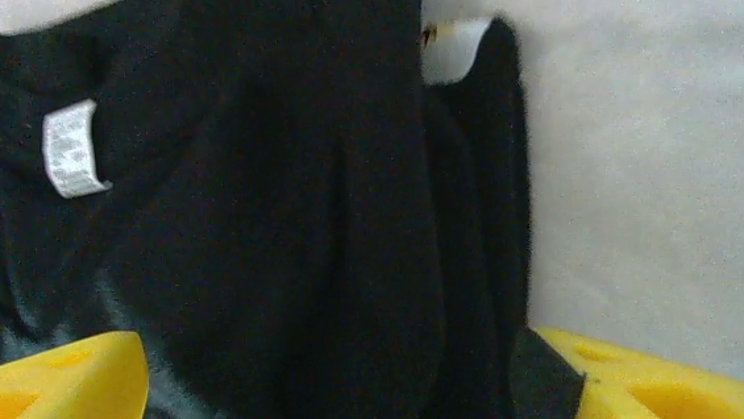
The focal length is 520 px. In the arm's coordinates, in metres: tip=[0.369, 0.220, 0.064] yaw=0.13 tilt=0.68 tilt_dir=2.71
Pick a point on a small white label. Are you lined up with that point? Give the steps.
Small white label: at (67, 127)
Spot straight below the gripper: (379, 321)
Gap right in the image ≈ -0.104 m
Gap up in the image ≈ 0.040 m
Image right, in the arm's axes = (cos(yaw), sin(yaw)) = (cos(0.13), sin(0.13)) = (0.992, 0.130)
Image up, in the arm's axes = (-sin(yaw), cos(yaw)) = (-0.130, 0.992)
Move = gap right * image right + gap up * image up = -0.104 * (0.992, 0.130) + 0.040 * (-0.130, 0.992) = (-0.108, 0.026) m
Target = tip + move = (0.369, 0.220) + (-0.108, 0.026) = (0.261, 0.246) m
Distance to move = sqrt((-0.108)^2 + 0.026^2) = 0.111 m
Lined up (within 0.02 m)? 0.111 >= 0.02, so no
